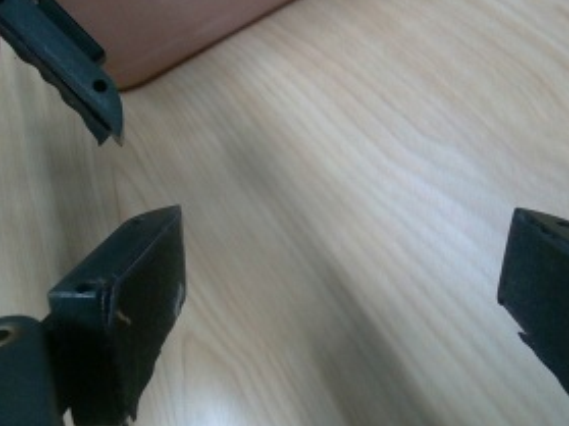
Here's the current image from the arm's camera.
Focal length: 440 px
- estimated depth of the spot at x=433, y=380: 13.7 cm
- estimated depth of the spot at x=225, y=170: 21.0 cm
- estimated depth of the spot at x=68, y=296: 6.4 cm
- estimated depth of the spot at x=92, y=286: 6.6 cm
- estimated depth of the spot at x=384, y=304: 15.5 cm
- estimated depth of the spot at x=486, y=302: 14.5 cm
